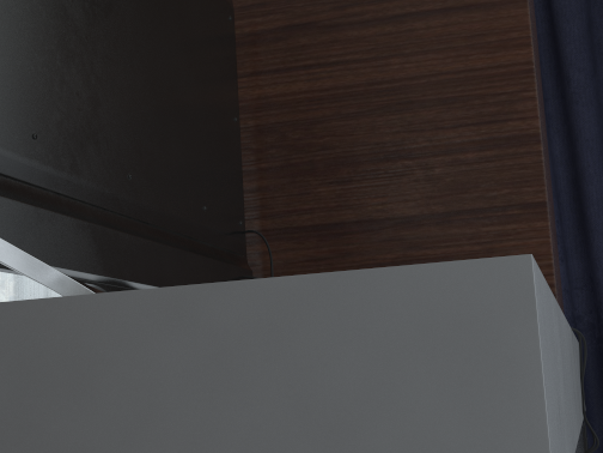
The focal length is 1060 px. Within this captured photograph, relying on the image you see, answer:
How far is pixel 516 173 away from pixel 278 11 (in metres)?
0.65

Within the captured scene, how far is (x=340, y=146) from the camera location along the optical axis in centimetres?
228

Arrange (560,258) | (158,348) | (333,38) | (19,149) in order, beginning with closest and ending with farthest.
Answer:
(158,348) < (19,149) < (333,38) < (560,258)

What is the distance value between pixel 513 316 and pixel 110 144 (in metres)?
0.94

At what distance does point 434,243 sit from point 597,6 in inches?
81.1

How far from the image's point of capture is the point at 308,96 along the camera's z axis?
91.4 inches

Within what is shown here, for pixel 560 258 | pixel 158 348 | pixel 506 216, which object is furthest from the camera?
pixel 560 258

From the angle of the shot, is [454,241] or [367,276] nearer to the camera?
[367,276]

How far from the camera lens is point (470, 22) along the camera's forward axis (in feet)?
7.36

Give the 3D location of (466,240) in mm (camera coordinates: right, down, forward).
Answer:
(342, 28, 2186)

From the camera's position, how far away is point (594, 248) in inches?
146

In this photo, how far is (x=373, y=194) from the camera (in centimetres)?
225

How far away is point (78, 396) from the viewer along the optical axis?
32.4 inches

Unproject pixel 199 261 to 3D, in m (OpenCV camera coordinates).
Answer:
(-0.18, 0.06, 1.84)

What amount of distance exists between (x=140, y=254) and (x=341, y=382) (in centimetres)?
87

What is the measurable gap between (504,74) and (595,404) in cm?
188

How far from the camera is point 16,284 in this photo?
430 centimetres

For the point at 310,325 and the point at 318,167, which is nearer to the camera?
the point at 310,325

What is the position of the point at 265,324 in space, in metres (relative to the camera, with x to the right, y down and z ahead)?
(-0.03, 0.07, 0.79)

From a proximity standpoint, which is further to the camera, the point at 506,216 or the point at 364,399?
the point at 506,216

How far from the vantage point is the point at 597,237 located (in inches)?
145

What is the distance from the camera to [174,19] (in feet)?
6.10

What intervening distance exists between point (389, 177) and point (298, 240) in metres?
0.24
